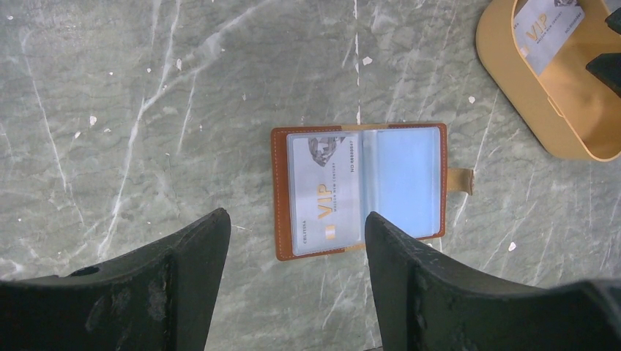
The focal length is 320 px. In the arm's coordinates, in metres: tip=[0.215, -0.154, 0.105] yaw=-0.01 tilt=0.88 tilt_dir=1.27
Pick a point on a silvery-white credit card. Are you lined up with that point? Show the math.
Silvery-white credit card: at (548, 18)
Going straight down, the gripper lands at: (259, 192)
Error right in the image ≈ 0.244 m
Error up in the image ≈ 0.150 m
Image right, in the arm's axes = (cos(yaw), sin(yaw)) = (cos(-0.01), sin(-0.01)) = (1.000, -0.010)
Image up, in the arm's axes = (-sin(yaw), cos(yaw)) = (0.010, 1.000)
Move = error right × image right + error up × image up = 0.244 × (1.000, -0.010) + 0.150 × (0.010, 1.000) = (0.245, 0.148) m
New position = tip + move = (0.215, -0.154) + (0.245, 0.148) = (0.460, -0.006) m
Distance to move = √(0.245² + 0.148²) = 0.286 m
Lined up (within 0.02 m)? 0.286 ≥ 0.02, so no
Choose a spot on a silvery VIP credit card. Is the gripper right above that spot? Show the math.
Silvery VIP credit card: at (324, 153)
Going straight down, the gripper lands at: (259, 192)
Error right in the image ≈ 0.048 m
Error up in the image ≈ 0.030 m
Image right, in the arm's axes = (cos(yaw), sin(yaw)) = (cos(-0.01), sin(-0.01)) = (1.000, -0.010)
Image up, in the arm's axes = (-sin(yaw), cos(yaw)) = (0.010, 1.000)
Move = error right × image right + error up × image up = 0.048 × (1.000, -0.010) + 0.030 × (0.010, 1.000) = (0.048, 0.030) m
New position = tip + move = (0.215, -0.154) + (0.048, 0.030) = (0.263, -0.124) m
Distance to move = √(0.048² + 0.030²) = 0.057 m
Lined up (within 0.02 m)? 0.057 ≥ 0.02, so no
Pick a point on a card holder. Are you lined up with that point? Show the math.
Card holder: at (354, 170)
Going straight down, the gripper lands at: (259, 192)
Error right in the image ≈ 0.074 m
Error up in the image ≈ 0.018 m
Image right, in the arm's axes = (cos(yaw), sin(yaw)) = (cos(-0.01), sin(-0.01)) = (1.000, -0.010)
Image up, in the arm's axes = (-sin(yaw), cos(yaw)) = (0.010, 1.000)
Move = error right × image right + error up × image up = 0.074 × (1.000, -0.010) + 0.018 × (0.010, 1.000) = (0.074, 0.017) m
New position = tip + move = (0.215, -0.154) + (0.074, 0.017) = (0.289, -0.137) m
Distance to move = √(0.074² + 0.017²) = 0.076 m
Lined up (within 0.02 m)? 0.076 ≥ 0.02, so no
